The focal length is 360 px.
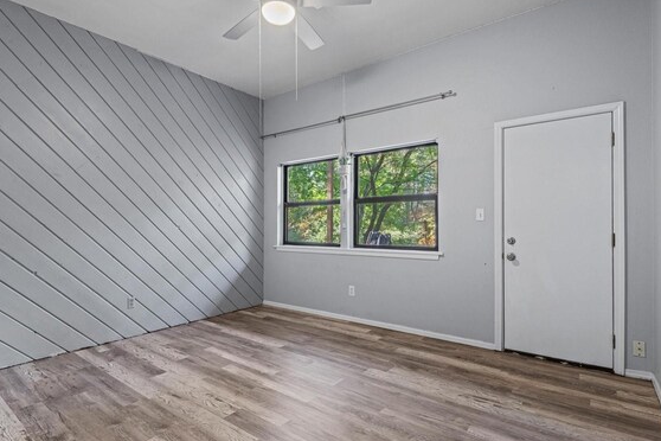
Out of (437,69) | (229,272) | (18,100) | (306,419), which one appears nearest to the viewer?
(306,419)

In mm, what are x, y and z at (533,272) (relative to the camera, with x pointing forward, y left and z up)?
(3079, -1660, -423)

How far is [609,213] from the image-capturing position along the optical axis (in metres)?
2.78

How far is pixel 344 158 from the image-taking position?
406cm

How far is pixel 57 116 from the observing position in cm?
301

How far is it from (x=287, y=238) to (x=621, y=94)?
3.65 meters

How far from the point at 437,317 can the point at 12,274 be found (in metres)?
3.64

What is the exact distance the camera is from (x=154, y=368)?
109 inches

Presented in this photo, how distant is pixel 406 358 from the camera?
3.02 m

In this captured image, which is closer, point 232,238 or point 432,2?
point 432,2

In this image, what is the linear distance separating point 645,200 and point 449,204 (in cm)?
137

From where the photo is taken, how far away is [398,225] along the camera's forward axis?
13.1ft

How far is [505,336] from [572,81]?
6.97 ft

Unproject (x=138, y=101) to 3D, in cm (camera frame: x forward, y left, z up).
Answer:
(360, 195, 120)

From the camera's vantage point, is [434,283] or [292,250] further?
[292,250]

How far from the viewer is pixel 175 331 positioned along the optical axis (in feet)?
12.2

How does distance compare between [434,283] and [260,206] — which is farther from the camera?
[260,206]

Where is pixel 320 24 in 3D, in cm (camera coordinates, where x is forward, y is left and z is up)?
(318, 9, 171)

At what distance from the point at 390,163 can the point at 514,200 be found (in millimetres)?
1342

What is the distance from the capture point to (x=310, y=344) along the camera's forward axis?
132 inches

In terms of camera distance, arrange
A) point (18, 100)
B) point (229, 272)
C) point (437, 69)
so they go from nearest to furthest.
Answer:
point (18, 100), point (437, 69), point (229, 272)

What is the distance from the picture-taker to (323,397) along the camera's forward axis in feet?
7.65

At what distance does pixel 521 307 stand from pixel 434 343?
0.81m
